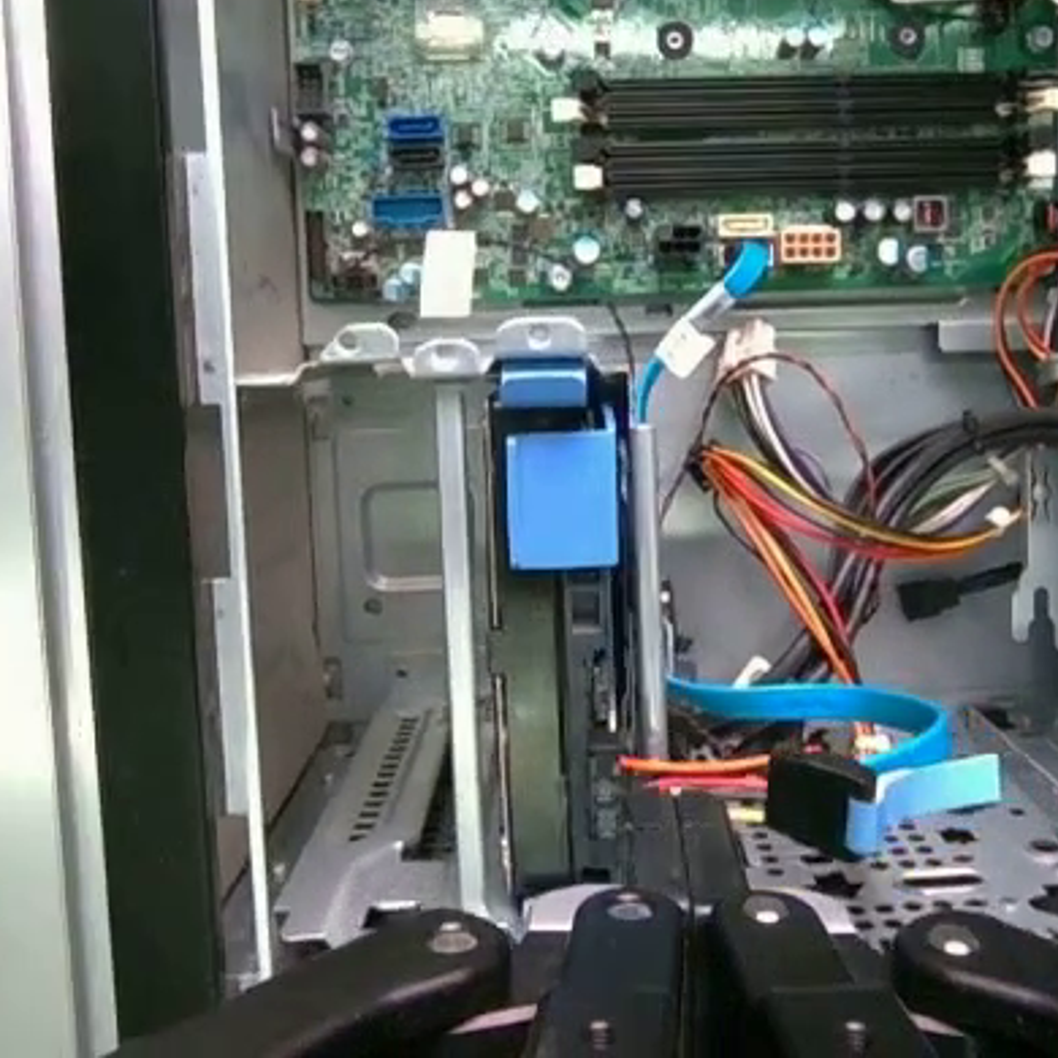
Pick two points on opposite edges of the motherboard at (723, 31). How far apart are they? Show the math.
True size ≈ 24.3 cm
Opposite edges: (294, 31), (1056, 31)
Size in the image = 1056 − 294 = 762 px
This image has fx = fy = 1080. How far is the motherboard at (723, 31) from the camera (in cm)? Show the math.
Depth = focal length × true size ÷ size in the image = 1080 × 24.3 ÷ 762 = 34.4 cm
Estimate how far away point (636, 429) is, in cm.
21.8
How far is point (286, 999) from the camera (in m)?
0.09
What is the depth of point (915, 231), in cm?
34.6
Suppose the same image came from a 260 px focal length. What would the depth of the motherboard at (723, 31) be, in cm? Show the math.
Depth = focal length × true size ÷ size in the image = 260 × 24.3 ÷ 762 = 8.3 cm
